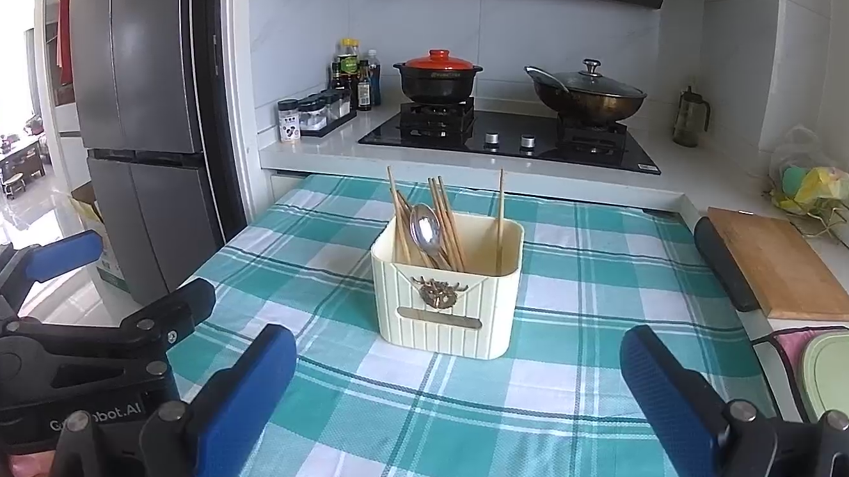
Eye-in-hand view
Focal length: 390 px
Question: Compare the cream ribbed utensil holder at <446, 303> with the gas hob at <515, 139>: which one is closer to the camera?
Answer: cream ribbed utensil holder

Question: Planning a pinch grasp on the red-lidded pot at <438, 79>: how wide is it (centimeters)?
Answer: 20.6

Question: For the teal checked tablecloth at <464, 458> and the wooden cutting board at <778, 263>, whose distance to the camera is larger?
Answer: wooden cutting board

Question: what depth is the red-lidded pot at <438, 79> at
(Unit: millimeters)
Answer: 1011

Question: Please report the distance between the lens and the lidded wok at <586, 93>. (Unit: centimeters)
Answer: 89.0

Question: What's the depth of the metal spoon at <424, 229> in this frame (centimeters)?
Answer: 48.1

